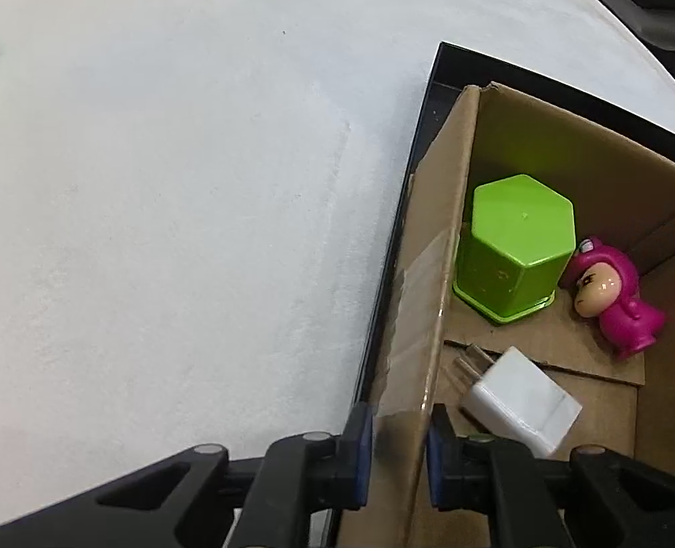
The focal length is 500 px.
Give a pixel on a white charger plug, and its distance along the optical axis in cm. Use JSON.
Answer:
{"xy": [524, 403], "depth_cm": 18.9}

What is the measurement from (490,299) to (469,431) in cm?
5.9

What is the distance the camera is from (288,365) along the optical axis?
21.6 centimetres

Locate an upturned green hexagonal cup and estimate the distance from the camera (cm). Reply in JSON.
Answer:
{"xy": [514, 245], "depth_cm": 18.6}

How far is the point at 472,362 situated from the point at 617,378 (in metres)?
0.081

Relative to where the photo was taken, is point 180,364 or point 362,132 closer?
point 180,364

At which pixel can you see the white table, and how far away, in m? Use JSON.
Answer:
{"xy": [140, 185], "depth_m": 0.247}

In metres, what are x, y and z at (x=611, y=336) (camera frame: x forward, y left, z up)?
(0.211, -0.131, -0.029)

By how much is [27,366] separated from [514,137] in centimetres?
24.0

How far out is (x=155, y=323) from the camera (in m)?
0.217

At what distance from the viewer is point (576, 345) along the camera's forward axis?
225 millimetres

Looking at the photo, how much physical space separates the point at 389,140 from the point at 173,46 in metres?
0.160

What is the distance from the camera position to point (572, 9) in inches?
14.52

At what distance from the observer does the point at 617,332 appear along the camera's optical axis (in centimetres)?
20.8

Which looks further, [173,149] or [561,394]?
[173,149]

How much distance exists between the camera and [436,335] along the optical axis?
0.129m

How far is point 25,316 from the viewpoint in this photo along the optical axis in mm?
210

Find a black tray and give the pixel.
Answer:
(427, 118)

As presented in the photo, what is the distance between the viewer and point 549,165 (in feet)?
0.640

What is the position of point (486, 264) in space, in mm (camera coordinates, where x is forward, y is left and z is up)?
(196, -60, 4)

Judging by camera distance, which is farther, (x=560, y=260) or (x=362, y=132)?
(x=362, y=132)
